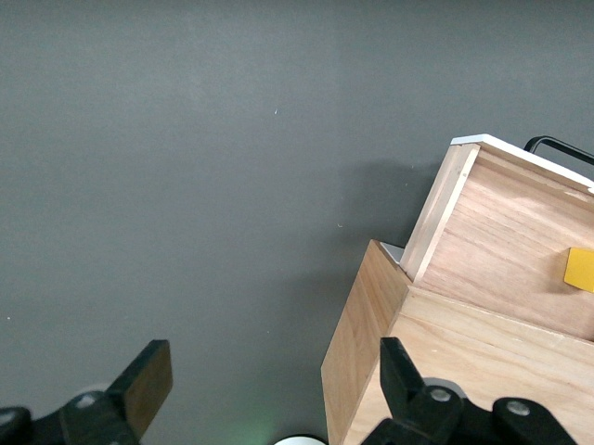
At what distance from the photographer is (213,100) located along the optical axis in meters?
0.54

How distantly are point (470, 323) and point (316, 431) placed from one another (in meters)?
0.44

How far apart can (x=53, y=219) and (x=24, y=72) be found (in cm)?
22.4

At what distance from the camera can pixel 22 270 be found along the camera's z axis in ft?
1.99

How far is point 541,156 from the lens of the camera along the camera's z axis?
45.4 centimetres

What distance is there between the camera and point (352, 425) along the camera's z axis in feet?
1.42

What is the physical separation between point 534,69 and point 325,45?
12.43 inches

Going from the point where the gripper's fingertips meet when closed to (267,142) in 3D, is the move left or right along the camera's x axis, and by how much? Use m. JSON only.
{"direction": "left", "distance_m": 0.039}

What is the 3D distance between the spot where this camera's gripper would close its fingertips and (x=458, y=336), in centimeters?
30.9

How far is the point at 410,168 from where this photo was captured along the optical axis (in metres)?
0.57

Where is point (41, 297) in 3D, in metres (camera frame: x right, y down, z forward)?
(-0.449, 0.123, 0.619)

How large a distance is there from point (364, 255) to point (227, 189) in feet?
0.82

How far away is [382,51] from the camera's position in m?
0.53

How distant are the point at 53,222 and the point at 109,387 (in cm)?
58.6

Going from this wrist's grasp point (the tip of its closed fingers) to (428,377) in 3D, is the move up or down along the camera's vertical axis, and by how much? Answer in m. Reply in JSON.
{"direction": "down", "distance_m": 0.112}

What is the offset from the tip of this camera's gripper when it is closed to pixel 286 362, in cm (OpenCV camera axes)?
(-1.4, 18.5, 48.9)

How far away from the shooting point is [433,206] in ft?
1.47

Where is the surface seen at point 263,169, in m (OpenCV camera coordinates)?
(-0.058, -0.090, 0.568)

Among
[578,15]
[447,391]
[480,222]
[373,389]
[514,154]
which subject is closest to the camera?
[447,391]

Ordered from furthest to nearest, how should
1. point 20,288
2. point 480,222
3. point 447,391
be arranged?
point 20,288 → point 480,222 → point 447,391

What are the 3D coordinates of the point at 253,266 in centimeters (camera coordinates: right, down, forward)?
(-7.8, 6.8, 60.8)

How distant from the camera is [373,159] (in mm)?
566

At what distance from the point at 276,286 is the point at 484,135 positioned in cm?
38.7

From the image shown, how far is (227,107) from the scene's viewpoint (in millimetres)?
545

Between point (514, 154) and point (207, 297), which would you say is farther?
point (207, 297)

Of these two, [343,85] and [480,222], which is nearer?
[480,222]
